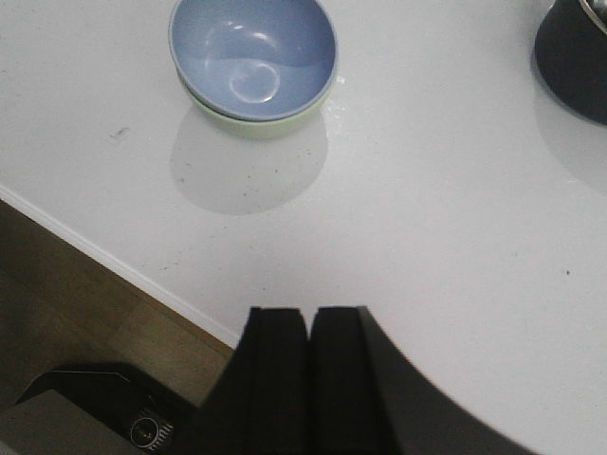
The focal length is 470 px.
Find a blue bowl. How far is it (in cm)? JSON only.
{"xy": [256, 61], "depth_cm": 43.0}
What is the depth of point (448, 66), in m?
0.468
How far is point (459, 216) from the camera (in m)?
0.404
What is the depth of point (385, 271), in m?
0.381
